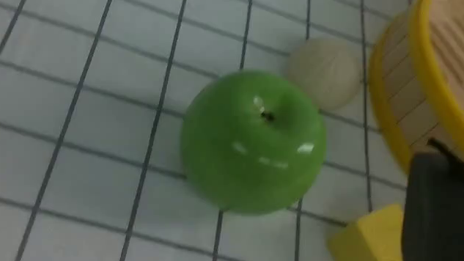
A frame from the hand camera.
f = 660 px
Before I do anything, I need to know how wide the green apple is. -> 76 millimetres.
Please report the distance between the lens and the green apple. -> 332 millimetres.
